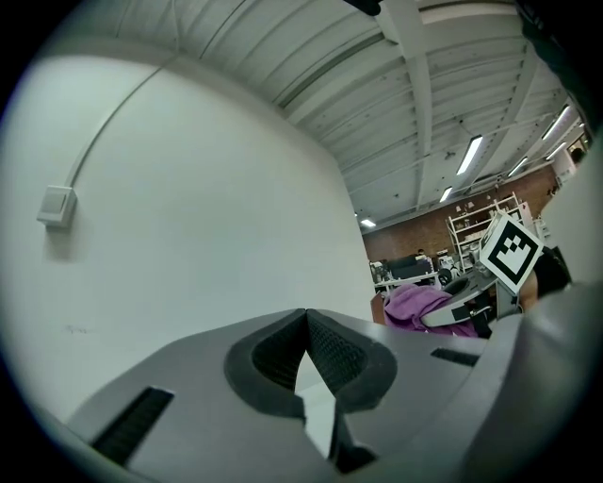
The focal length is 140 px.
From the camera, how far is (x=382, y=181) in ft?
8.614

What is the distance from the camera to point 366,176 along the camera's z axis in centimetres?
239.0

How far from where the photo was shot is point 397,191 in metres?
3.080

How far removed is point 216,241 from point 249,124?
71.1 centimetres

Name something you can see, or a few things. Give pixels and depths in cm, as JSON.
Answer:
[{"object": "purple cloth", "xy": [423, 308], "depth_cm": 16.3}]

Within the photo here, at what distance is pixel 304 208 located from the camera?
83.0 cm

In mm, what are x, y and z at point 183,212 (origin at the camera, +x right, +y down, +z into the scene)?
(-343, -77, 334)

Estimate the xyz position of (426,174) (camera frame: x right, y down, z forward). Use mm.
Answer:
(2648, -1407, 2329)

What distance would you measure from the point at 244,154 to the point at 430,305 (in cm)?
78.9

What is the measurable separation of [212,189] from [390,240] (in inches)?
226.27

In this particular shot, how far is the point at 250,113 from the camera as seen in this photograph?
688 millimetres

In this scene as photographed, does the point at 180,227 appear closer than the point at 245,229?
Yes

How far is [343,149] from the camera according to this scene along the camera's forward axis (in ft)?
5.593

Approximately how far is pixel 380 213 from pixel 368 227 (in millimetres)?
687

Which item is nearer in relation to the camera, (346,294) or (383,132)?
(346,294)

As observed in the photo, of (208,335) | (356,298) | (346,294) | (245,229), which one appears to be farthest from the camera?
(356,298)

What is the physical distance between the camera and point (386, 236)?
497.7 centimetres

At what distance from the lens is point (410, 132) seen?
1397 mm
